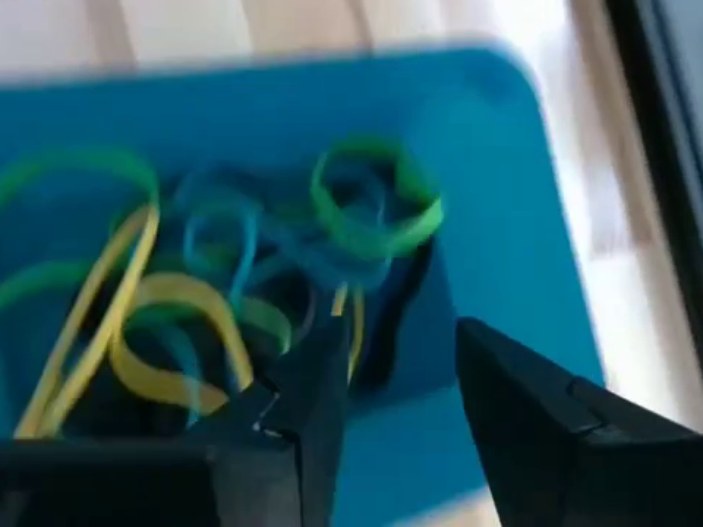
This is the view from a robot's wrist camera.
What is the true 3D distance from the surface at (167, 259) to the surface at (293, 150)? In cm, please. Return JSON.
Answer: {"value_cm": 5.9}
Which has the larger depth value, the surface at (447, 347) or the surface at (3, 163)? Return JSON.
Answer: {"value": "surface at (447, 347)"}
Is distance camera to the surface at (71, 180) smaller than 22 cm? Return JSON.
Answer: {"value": true}
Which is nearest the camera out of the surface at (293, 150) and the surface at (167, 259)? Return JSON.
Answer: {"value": "surface at (167, 259)"}
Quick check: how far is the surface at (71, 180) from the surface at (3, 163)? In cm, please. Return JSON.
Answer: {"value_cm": 2.4}
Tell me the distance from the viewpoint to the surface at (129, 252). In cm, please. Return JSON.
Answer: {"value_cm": 14.6}
